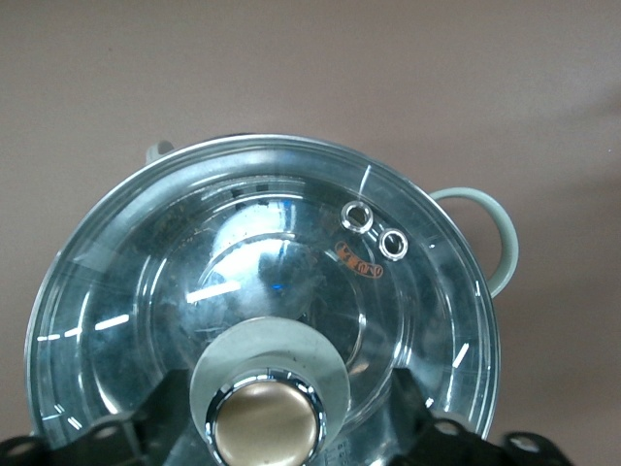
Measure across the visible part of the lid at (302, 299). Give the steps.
Actual size ≈ 22.4 cm
Opposite edges: (44, 282), (492, 313)
Size in the image = sqrt((492 - 44)^2 + (313 - 282)^2) = 449 px
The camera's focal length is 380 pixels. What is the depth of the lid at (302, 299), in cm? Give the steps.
Distance from the camera = focal length * actual size / size in the image = 380 * 22.4 / 449 = 19.0 cm
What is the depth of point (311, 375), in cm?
14.8
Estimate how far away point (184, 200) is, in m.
0.193
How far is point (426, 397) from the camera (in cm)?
19.9
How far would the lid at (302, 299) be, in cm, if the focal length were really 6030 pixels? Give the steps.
Distance from the camera = focal length * actual size / size in the image = 6030 * 22.4 / 449 = 300.8 cm
